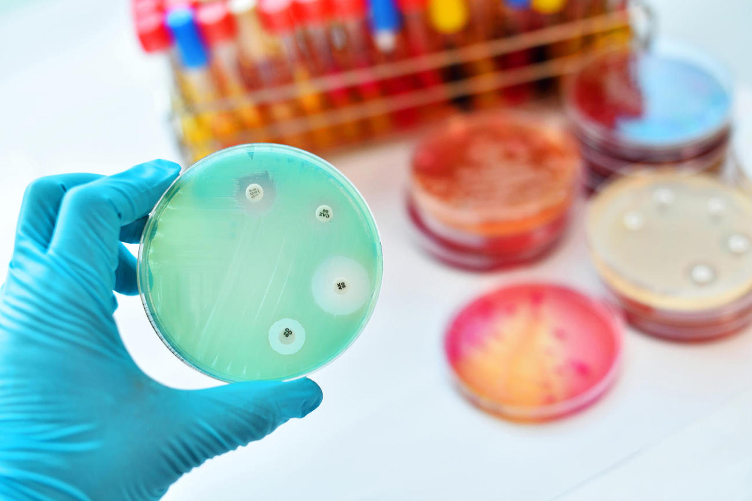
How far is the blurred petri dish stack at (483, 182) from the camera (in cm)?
60.8
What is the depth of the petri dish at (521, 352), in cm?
55.7
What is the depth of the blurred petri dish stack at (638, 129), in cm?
62.9
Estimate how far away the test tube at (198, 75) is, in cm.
61.1
